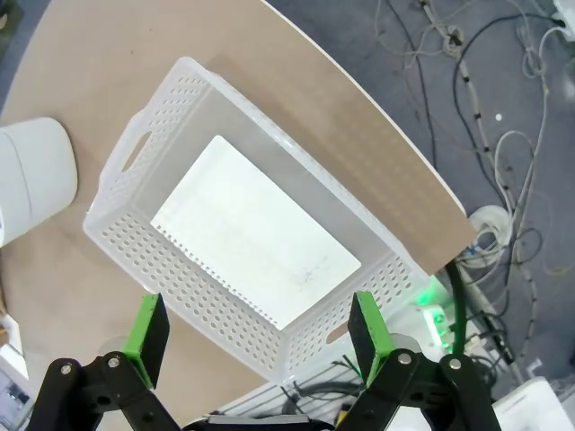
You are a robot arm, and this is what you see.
nearer to lens (pixel (119,197) / the floor @ (481,67)) ... pixel (119,197)
nearer to lens (pixel (561,242) / the bin @ (31,175)) ... the bin @ (31,175)
nearer to lens (the white perforated basket @ (117,234) / pixel (49,237)) ... the white perforated basket @ (117,234)
nearer to lens (pixel (516,397) / pixel (119,31)) ... pixel (119,31)
nearer to lens (pixel (75,138) / pixel (263,77)) ... pixel (263,77)
